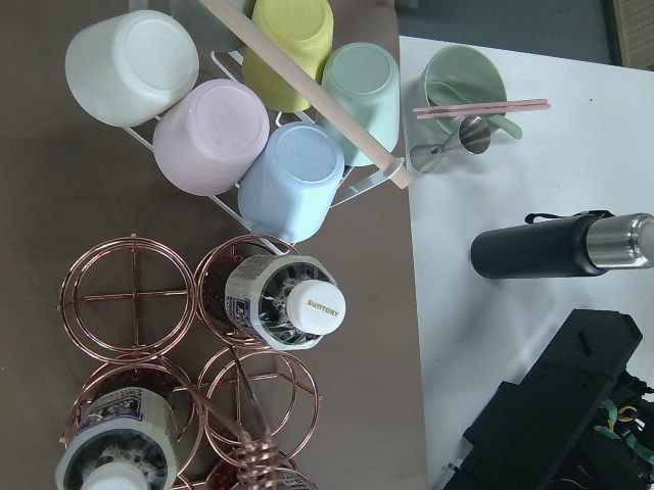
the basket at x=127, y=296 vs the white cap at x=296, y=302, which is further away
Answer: basket
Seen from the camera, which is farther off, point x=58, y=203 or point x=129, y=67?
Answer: point x=58, y=203
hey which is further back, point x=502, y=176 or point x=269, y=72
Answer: point x=502, y=176
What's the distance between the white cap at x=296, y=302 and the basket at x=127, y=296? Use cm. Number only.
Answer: 23.1
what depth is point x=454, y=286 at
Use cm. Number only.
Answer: 67.2
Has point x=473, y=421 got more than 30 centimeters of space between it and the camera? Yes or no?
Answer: Yes.
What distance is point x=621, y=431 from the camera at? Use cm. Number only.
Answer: 66.8
